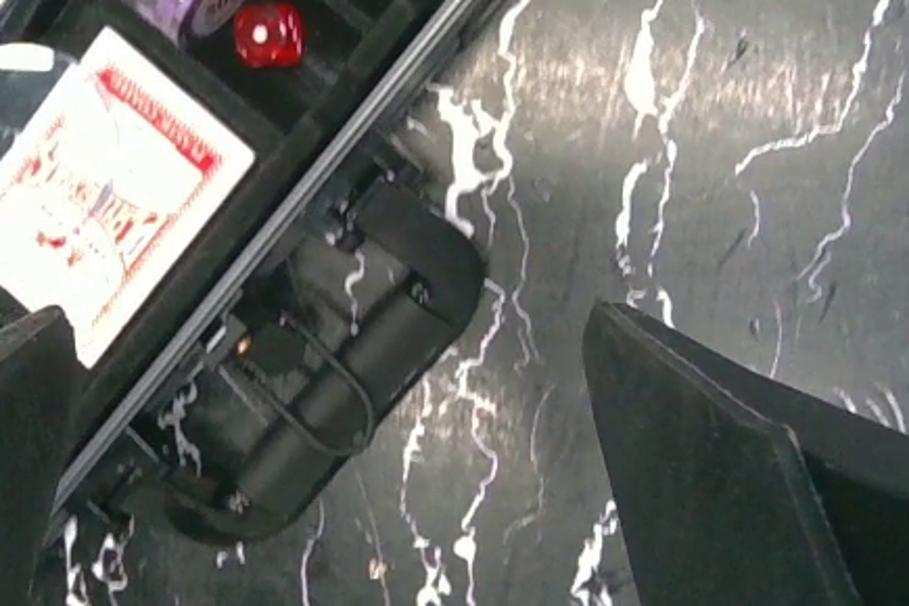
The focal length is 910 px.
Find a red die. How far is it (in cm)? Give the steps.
Location: (266, 26)
Edge pixels: (235, 35), (301, 35)
Size in pixels = 301 − 235 = 66 px
Physical size ≈ 2.1 cm
Depth = focal length × physical size ÷ size in pixels = 910 × 2.1 ÷ 66 = 29.0 cm
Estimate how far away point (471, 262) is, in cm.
28.2
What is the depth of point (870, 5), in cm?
27.0
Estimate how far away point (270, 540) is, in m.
0.321
